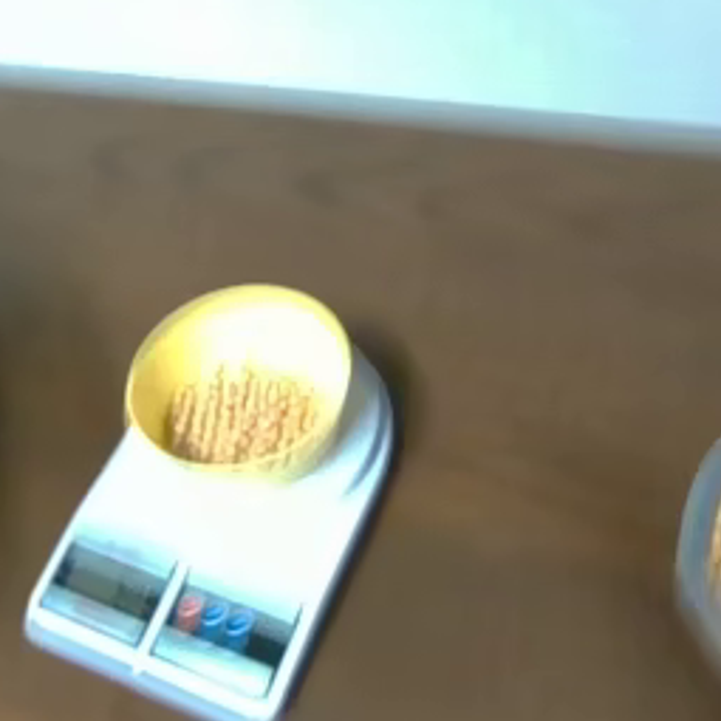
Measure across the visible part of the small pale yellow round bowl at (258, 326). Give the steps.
Physical span ≈ 11.6 cm
Edges: (134, 361), (343, 396)
Span in the image = sqrt((343 - 134)^2 + (396 - 361)^2) = 212 px
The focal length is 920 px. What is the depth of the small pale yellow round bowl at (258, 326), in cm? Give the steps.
Distance from the camera = focal length * physical span / span in the image = 920 * 11.6 / 212 = 50.3 cm
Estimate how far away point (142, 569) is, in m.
0.49
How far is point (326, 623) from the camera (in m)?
0.47
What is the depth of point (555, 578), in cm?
46.2
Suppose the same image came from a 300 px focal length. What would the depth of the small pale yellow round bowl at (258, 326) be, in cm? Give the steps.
Distance from the camera = focal length * physical span / span in the image = 300 * 11.6 / 212 = 16.4 cm
